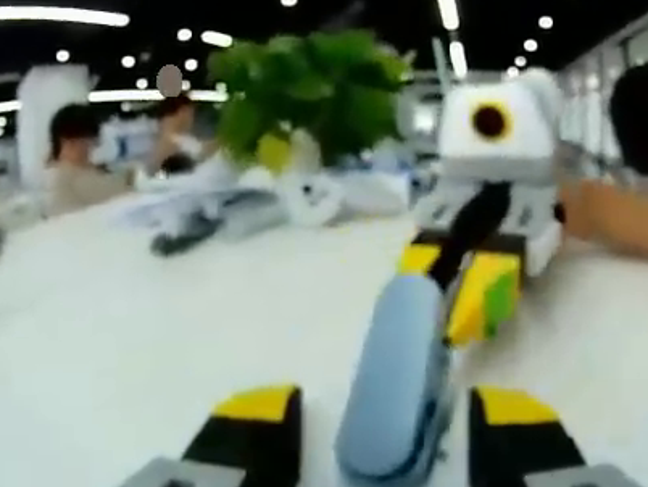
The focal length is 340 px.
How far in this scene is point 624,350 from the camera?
0.120 m

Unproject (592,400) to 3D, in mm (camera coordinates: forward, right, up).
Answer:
(101, 108, -70)

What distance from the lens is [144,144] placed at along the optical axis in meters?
5.040

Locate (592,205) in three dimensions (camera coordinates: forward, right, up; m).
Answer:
(0.228, 0.227, 0.032)

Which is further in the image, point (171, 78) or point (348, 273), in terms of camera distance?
point (171, 78)

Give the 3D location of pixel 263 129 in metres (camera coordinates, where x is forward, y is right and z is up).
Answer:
(0.453, -0.088, 0.154)

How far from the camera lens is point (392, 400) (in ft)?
0.262

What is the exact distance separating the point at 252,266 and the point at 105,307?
13.7 centimetres

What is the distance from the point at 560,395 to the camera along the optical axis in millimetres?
110

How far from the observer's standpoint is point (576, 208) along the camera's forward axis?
0.239 meters

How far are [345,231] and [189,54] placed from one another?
5.582 meters

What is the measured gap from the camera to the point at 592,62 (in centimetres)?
369.0

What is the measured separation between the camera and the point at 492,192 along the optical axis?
20.3 centimetres

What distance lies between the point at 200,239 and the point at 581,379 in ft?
1.261

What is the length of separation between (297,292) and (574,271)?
21.5 centimetres

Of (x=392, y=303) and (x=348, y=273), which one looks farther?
(x=348, y=273)

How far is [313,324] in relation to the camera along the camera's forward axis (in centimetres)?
20.0

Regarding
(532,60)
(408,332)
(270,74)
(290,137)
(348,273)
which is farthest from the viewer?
(532,60)

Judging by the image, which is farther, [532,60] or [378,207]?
[532,60]

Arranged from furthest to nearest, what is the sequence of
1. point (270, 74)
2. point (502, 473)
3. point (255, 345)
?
point (270, 74) → point (255, 345) → point (502, 473)

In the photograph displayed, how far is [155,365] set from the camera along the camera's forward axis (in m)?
0.167

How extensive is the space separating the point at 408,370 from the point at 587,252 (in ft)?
0.891

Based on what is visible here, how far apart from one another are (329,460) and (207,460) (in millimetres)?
63
